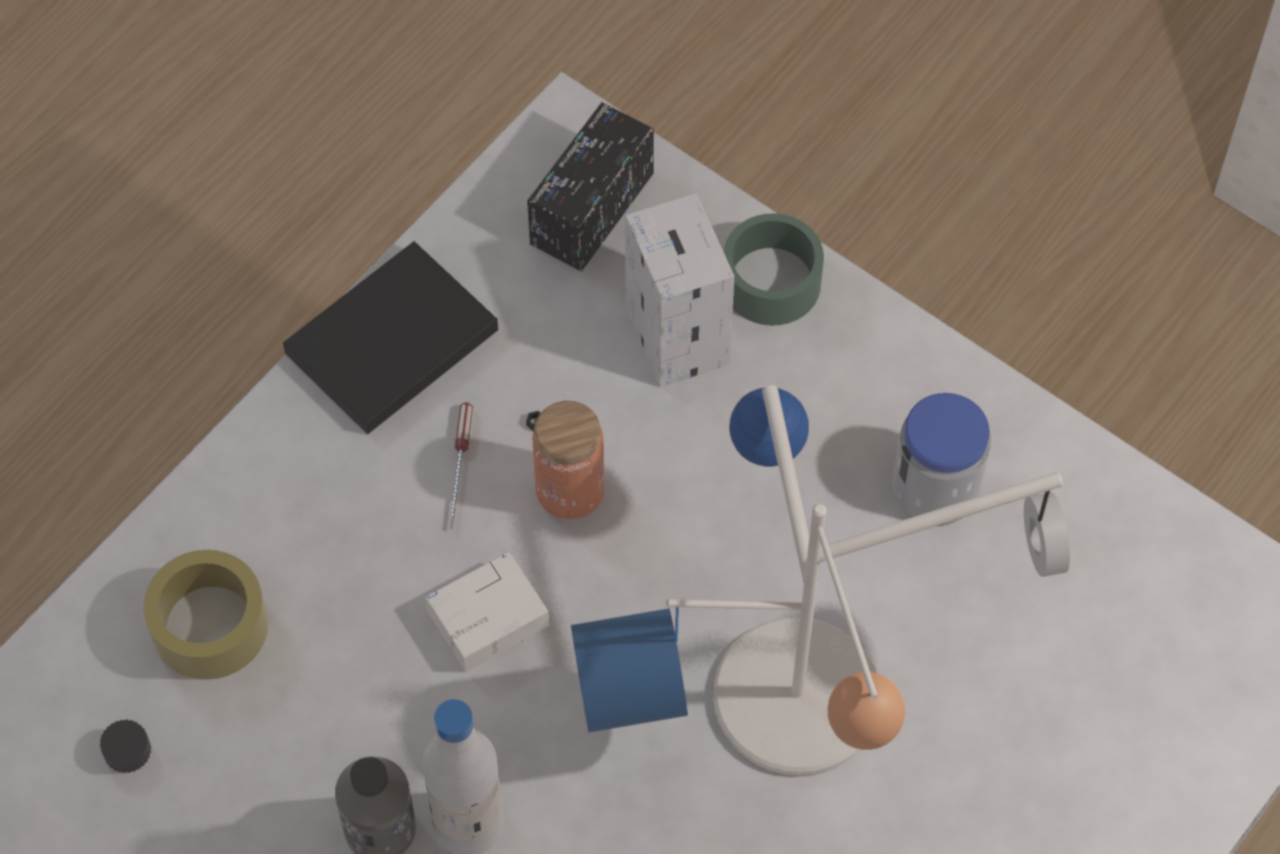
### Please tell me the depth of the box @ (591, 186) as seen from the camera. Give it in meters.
2.72

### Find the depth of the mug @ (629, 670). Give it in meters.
2.40

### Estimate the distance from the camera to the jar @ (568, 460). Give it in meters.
2.54

